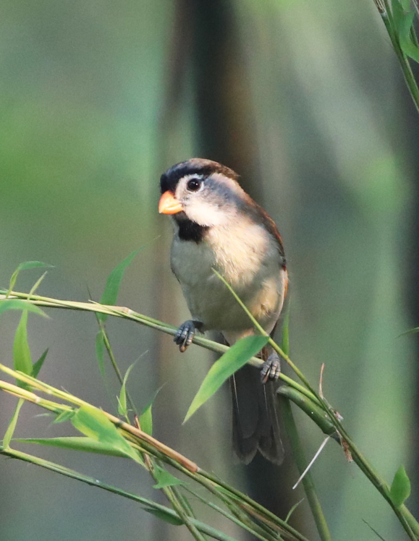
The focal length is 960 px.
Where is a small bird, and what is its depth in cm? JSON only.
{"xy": [249, 275], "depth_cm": 42.8}
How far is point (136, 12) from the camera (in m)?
0.46
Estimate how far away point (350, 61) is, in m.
0.47
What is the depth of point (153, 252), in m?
0.47
